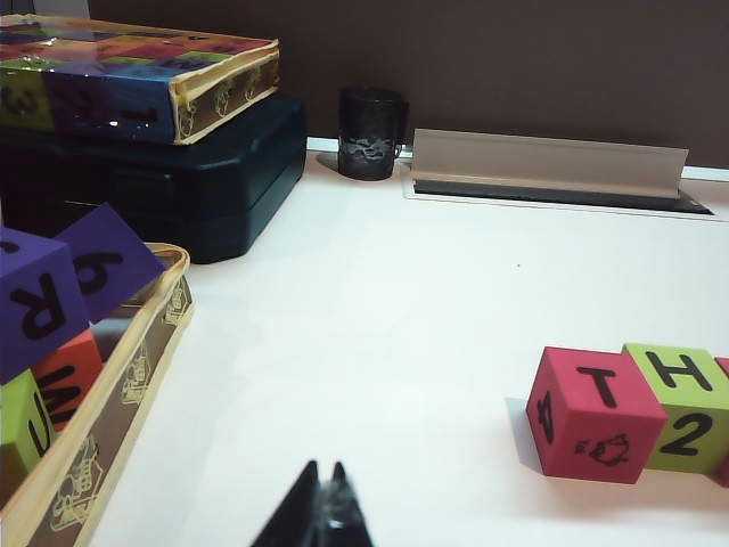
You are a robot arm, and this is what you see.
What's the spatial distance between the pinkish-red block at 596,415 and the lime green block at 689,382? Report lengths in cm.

6.7cm

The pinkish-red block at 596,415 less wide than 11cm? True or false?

True

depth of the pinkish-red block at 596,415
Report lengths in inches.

Close to 10.2in.

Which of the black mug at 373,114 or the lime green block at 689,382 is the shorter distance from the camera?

The nearer one is the lime green block.

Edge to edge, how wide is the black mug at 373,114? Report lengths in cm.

8.1cm, roughly.

